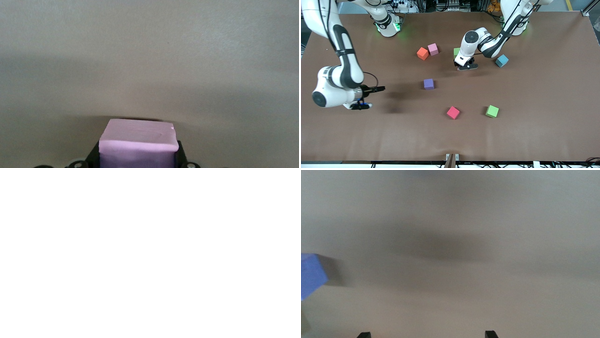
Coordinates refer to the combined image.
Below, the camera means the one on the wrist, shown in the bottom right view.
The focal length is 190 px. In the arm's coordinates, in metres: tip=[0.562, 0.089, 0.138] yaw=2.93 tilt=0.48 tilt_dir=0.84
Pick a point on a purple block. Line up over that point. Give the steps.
Purple block: pixel (301, 275)
Where the gripper would land: (457, 255)
Offset right in the image ≈ -0.261 m
Offset up in the image ≈ -0.046 m
Image right, in the arm's axes = (cos(yaw), sin(yaw)) = (cos(2.93), sin(2.93)) = (-0.978, 0.210)
Image up, in the arm's axes = (-sin(yaw), cos(yaw)) = (-0.210, -0.978)
Move = offset right · image right + offset up · image up = -0.261 · (-0.978, 0.210) + (-0.046) · (-0.210, -0.978) = (0.265, -0.010) m
New position = tip + move = (0.562, 0.089) + (0.265, -0.010) = (0.827, 0.079) m
Length of the move = √(0.265² + (-0.010)²) = 0.265 m
Lined up to begin with (within 0.02 m)? 0.265 ≥ 0.02, so no
